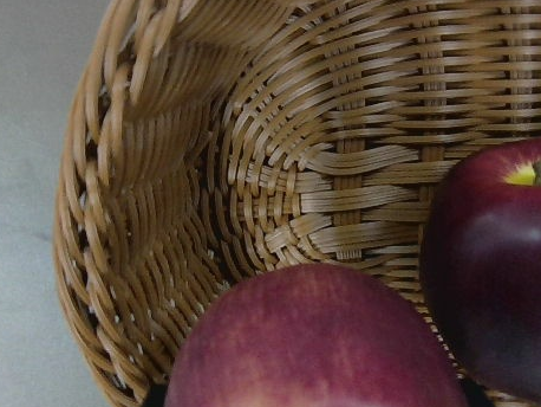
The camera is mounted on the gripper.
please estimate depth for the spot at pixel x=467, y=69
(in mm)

Around 206 millimeters.

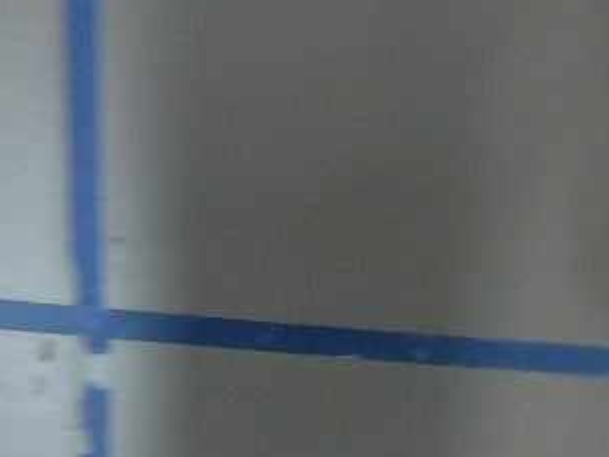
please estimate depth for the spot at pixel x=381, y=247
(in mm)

Around 289 millimeters.

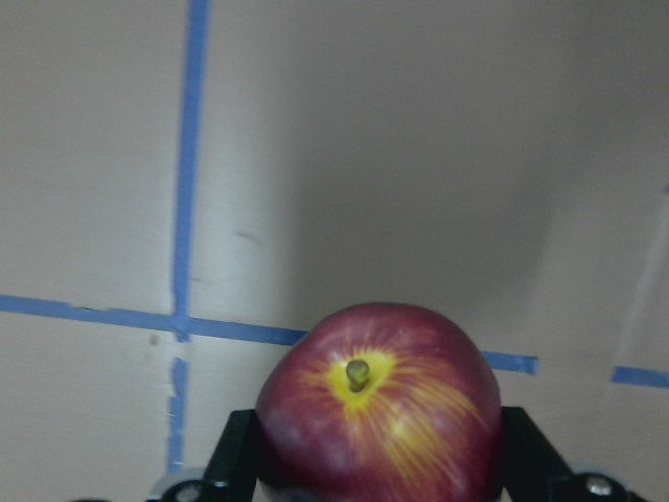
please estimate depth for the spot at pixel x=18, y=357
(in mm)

Around 284 millimeters.

